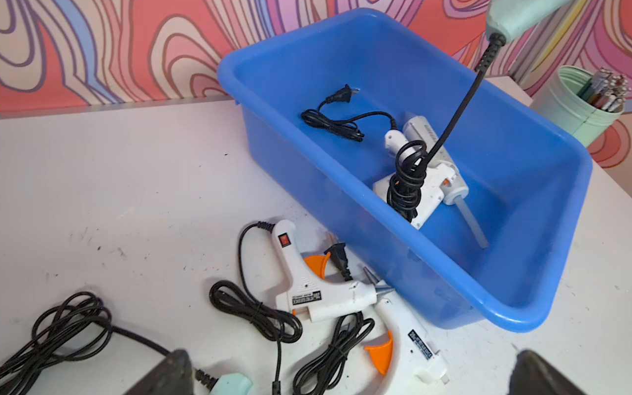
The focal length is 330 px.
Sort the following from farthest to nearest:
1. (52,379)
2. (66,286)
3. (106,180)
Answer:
(106,180)
(66,286)
(52,379)

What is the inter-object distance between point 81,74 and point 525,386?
55.3cm

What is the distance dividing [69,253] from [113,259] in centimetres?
4.0

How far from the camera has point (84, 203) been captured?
38.8cm

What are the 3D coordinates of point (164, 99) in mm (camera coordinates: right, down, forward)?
(-225, -140, 520)

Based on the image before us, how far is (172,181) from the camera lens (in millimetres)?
420

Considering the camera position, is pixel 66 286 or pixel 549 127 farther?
pixel 549 127

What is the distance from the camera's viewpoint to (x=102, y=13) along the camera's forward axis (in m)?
0.417

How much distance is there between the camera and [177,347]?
0.322 meters

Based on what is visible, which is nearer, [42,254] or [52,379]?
[52,379]

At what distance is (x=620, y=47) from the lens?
0.579 meters

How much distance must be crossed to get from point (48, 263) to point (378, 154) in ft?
1.324

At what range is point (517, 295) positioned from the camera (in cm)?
28.9

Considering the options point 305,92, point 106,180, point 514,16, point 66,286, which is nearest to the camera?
point 514,16

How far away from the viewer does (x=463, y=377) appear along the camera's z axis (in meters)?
0.340

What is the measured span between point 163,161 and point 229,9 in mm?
216

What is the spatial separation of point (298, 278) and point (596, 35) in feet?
2.512

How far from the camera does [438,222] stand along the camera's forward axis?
0.445m

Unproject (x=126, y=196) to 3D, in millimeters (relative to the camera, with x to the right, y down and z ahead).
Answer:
(-211, -2, 400)

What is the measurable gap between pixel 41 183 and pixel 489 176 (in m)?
0.587

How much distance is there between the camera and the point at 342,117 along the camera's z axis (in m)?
0.540

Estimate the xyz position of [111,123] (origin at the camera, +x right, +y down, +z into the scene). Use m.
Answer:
(-0.262, -0.092, 0.457)
